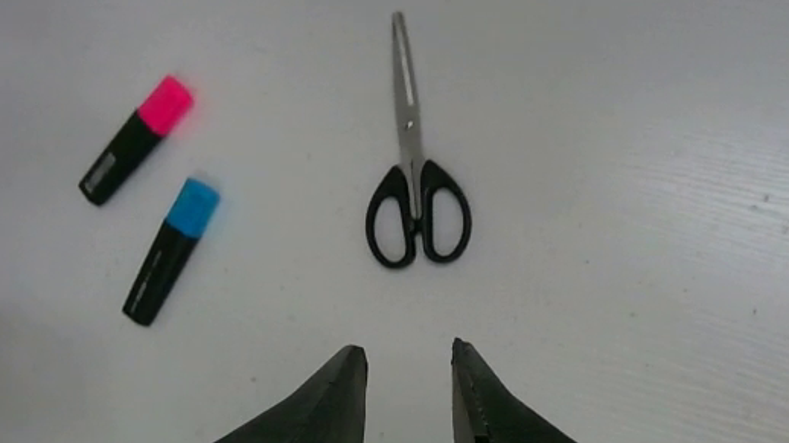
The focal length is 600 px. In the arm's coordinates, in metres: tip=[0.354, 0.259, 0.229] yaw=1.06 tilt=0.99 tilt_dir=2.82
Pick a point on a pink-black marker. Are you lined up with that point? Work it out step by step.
Pink-black marker: at (168, 105)
Where the gripper would land if lowered vertically: (519, 341)
Error right in the image ≈ -0.225 m
Error up in the image ≈ 0.157 m
Image right, in the arm's axes = (cos(yaw), sin(yaw)) = (cos(1.06), sin(1.06)) = (0.489, 0.872)
Image up, in the arm's axes = (-sin(yaw), cos(yaw)) = (-0.872, 0.489)
Move = error right · image right + error up · image up = -0.225 · (0.489, 0.872) + 0.157 · (-0.872, 0.489) = (-0.247, -0.119) m
New position = tip + move = (0.354, 0.259) + (-0.247, -0.119) = (0.107, 0.140) m
Length of the move = √((-0.247)² + (-0.119)²) = 0.274 m
Lined up (within 0.02 m)? 0.274 ≥ 0.02, so no
